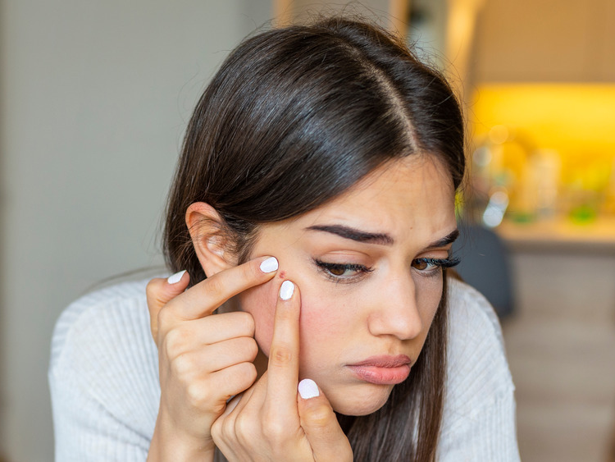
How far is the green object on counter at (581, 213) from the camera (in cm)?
325.6
